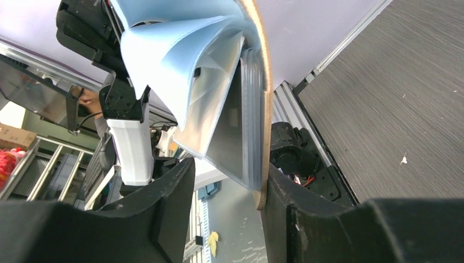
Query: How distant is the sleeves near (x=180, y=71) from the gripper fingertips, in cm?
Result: 6.7 cm away.
